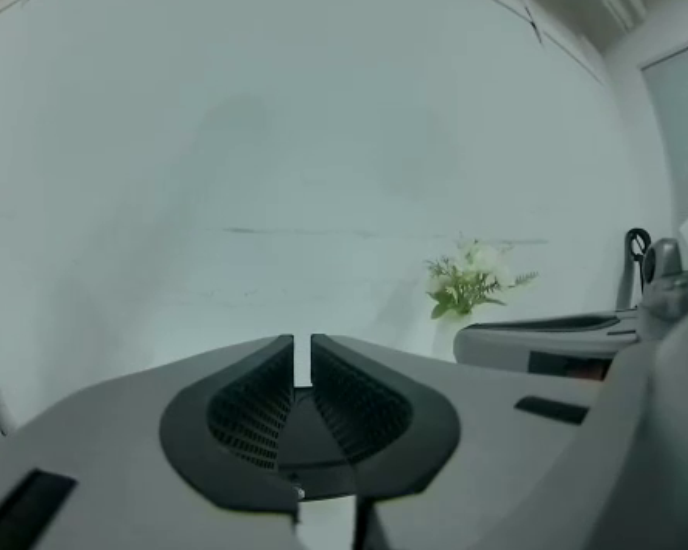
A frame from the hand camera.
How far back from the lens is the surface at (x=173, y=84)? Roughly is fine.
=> I'd estimate 0.32 m.
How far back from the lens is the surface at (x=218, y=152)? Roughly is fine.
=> I'd estimate 0.39 m.
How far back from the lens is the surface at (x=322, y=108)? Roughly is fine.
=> I'd estimate 0.43 m.
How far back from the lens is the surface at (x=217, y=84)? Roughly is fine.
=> I'd estimate 0.35 m.
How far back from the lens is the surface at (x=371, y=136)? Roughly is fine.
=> I'd estimate 0.47 m.
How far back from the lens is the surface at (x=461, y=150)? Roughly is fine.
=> I'd estimate 0.55 m.
